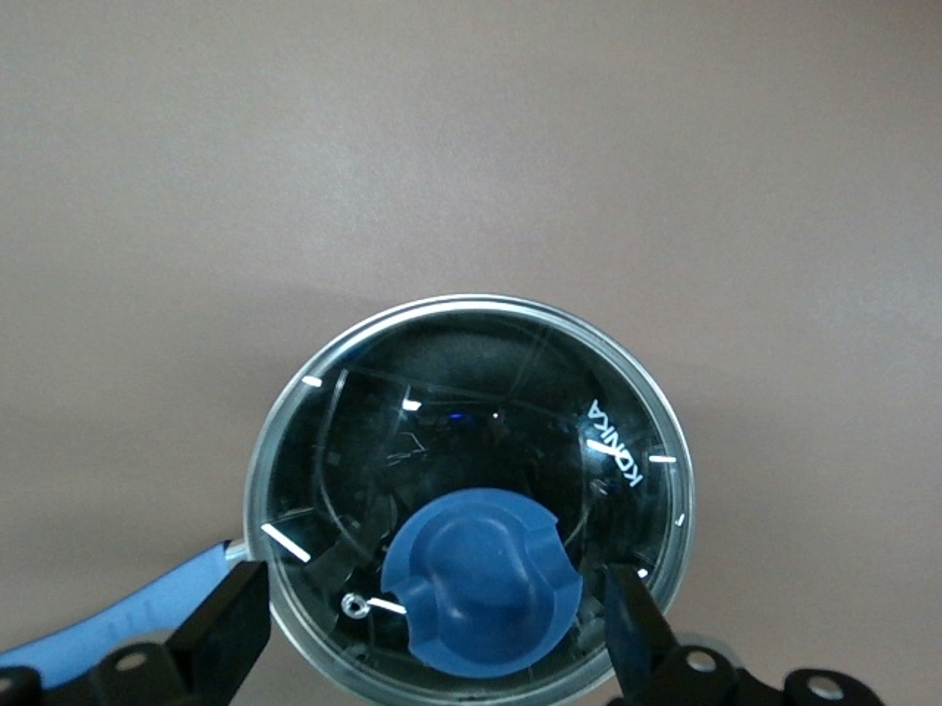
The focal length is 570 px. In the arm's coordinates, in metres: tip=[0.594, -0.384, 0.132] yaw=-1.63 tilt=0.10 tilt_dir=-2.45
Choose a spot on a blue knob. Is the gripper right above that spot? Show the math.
Blue knob: pixel (479, 581)
Going straight down, the gripper lands at: (439, 558)
Offset right in the image: about 0.012 m
Offset up in the image: about -0.007 m
Image right, in the arm's axes = (cos(yaw), sin(yaw)) = (cos(-1.63), sin(-1.63)) = (-0.059, -0.998)
Image up, in the arm's axes = (-sin(yaw), cos(yaw)) = (0.998, -0.059)
Move = offset right * image right + offset up * image up = 0.012 * (-0.059, -0.998) + (-0.007) * (0.998, -0.059) = (-0.008, -0.012) m
Target = tip + move = (0.594, -0.384) + (-0.008, -0.012) = (0.586, -0.396) m
Length of the move = sqrt((-0.008)^2 + (-0.012)^2) = 0.014 m
Lined up (within 0.02 m)? 0.014 < 0.02, so yes
